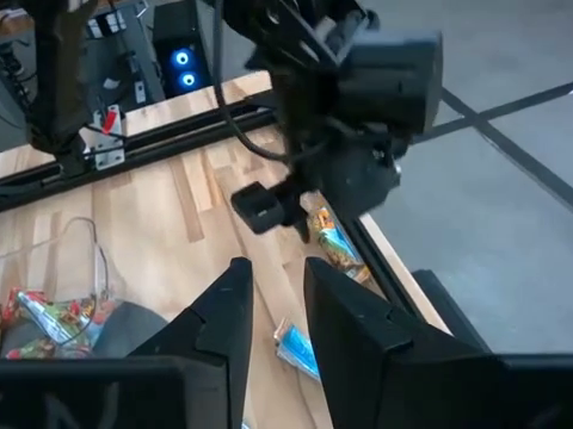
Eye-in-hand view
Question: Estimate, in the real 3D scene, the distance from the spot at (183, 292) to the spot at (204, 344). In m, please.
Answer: Just about 0.5 m.

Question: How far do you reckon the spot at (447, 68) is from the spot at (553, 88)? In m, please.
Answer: I get 0.5 m.

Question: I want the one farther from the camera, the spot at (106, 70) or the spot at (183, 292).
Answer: The spot at (106, 70), by depth.

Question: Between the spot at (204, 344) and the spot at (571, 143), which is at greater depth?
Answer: It's the spot at (571, 143).

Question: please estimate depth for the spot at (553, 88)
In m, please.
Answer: I'd say 2.1 m.

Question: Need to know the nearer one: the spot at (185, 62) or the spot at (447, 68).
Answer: Closer: the spot at (185, 62)

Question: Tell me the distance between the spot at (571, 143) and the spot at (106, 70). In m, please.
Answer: 2.3 m or so.

